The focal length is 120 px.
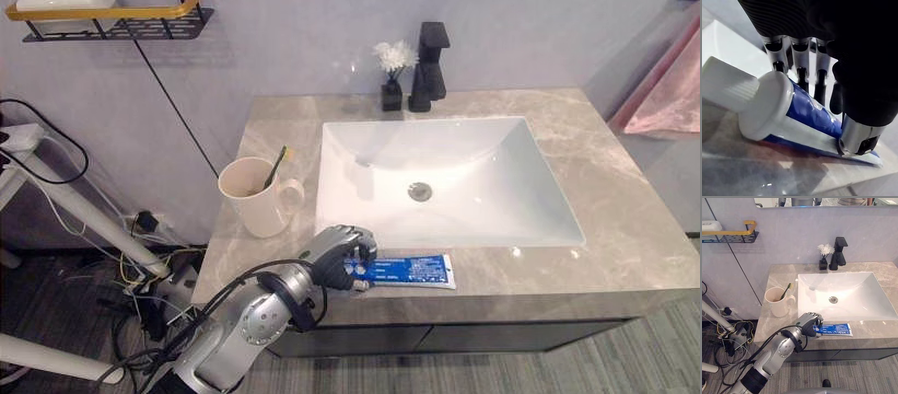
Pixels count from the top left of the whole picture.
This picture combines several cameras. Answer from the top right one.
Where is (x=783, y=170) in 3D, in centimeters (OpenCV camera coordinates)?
(-0.8, 3.6, 6.2)

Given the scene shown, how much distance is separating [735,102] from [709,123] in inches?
0.72

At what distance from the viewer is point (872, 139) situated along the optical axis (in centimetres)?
7.6

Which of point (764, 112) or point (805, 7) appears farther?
point (764, 112)

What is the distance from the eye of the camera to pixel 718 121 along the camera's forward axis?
7.9 centimetres

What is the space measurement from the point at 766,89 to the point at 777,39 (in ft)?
0.17

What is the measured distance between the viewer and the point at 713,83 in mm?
76

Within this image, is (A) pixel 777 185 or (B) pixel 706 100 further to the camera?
(B) pixel 706 100

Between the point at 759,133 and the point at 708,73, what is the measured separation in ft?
0.15

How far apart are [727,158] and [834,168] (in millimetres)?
90

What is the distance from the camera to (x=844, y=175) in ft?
0.38

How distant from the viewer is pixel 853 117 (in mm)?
66

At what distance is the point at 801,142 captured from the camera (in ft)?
0.28

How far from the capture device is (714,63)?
8.1 centimetres

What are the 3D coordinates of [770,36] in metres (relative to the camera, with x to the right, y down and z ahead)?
(-0.024, -0.051, 0.108)

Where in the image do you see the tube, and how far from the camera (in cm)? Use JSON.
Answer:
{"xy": [801, 116], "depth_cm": 8.0}

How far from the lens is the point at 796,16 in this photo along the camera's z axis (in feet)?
0.22

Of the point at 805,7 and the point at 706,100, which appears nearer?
the point at 805,7
